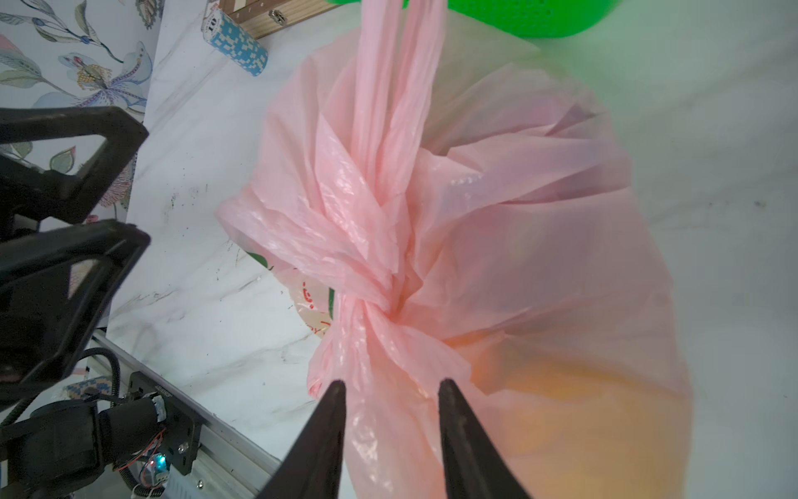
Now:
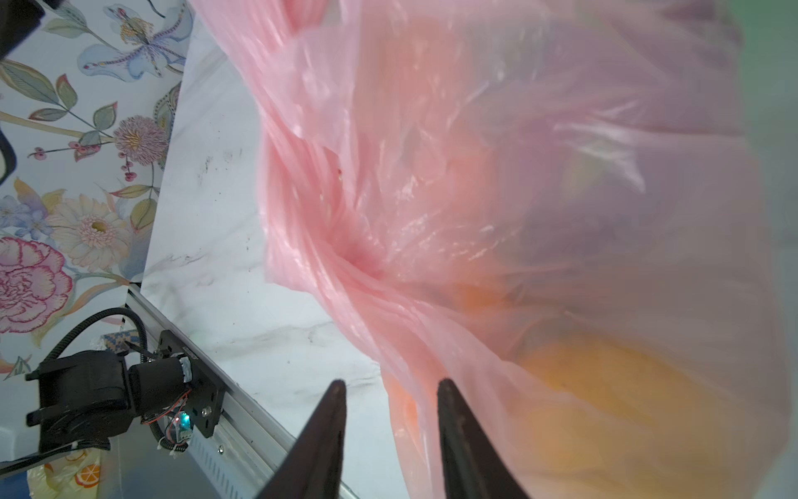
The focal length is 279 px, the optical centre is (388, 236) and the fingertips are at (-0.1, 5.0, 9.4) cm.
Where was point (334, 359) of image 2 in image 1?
[307, 374]
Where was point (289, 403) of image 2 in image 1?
[266, 424]
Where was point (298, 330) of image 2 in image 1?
[271, 352]
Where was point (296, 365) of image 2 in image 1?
[271, 385]
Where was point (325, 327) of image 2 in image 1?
[296, 344]
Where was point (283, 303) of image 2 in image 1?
[255, 327]
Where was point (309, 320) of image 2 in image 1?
[282, 340]
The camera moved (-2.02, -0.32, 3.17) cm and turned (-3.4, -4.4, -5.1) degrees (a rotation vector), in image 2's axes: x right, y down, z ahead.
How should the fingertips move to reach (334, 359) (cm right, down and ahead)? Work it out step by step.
Same point in image 1: (307, 374)
Lens distortion: small, but non-square pixels can throw off triangulation
Estimated depth ≈ 27.8 cm
Right of the camera ≈ -5.4 cm
Down from the camera ≈ 11.6 cm
From the fingertips = (right, down, depth) - fingertips = (-5.4, 11.6, 27.8) - (-0.1, 5.0, 9.4) = (-5.3, 6.6, 18.4) cm
Between the fingers? no
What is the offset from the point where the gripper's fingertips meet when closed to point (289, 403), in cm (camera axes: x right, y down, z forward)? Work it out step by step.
Same point in image 1: (266, 424)
Lens distortion: small, but non-square pixels can throw off triangulation
Estimated depth ≈ 30.6 cm
Right of the camera ≈ -10.9 cm
Down from the camera ≈ 17.3 cm
From the fingertips = (right, down, depth) - fingertips = (-10.9, 17.3, 30.6) - (-0.1, 5.0, 9.4) = (-10.8, 12.3, 21.2) cm
Between the fingers? no
